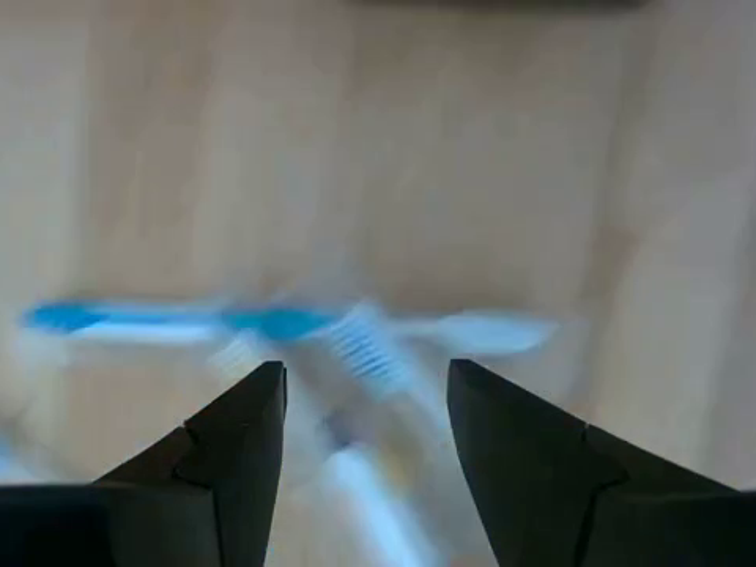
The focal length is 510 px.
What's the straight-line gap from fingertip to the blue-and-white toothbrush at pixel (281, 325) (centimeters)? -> around 8.0 cm
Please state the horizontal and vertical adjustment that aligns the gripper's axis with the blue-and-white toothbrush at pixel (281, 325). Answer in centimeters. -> left by 2.3 cm and down by 2.1 cm
